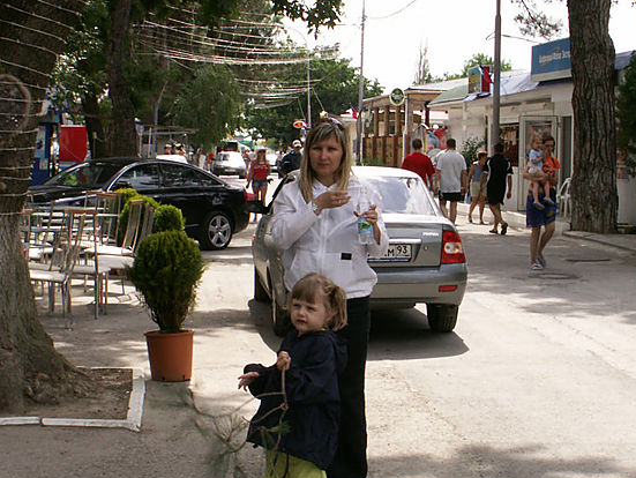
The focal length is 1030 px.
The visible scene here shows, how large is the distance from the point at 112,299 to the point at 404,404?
6.19 meters

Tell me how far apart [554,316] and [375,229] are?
665cm

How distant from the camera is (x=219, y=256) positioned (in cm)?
1719

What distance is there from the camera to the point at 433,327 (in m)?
9.99

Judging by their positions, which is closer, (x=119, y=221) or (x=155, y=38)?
(x=119, y=221)

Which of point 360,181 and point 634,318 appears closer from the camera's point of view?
point 360,181

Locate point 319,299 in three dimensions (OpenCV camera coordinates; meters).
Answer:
(0.00, 0.24, 4.11)

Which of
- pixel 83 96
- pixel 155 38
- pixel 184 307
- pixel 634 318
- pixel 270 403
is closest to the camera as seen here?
pixel 270 403

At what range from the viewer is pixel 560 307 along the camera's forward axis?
37.6 feet

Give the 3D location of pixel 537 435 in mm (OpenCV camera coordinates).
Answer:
(1354, 1216, 6291)

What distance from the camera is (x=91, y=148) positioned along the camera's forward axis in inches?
1474

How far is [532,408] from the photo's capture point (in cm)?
700

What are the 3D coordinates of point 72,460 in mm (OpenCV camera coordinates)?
(-1342, 1208, 5645)

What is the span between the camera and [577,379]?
789cm

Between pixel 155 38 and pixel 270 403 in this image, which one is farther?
pixel 155 38

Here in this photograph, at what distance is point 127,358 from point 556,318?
4590 mm

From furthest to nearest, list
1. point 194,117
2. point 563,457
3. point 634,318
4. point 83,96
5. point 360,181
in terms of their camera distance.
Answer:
point 194,117 → point 83,96 → point 634,318 → point 563,457 → point 360,181

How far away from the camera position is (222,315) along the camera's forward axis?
11108mm

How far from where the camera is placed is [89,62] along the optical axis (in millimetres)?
23648

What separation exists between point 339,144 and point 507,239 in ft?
52.7

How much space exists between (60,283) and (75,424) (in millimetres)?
4323

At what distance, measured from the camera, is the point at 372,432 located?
253 inches

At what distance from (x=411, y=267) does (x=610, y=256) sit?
8.30m
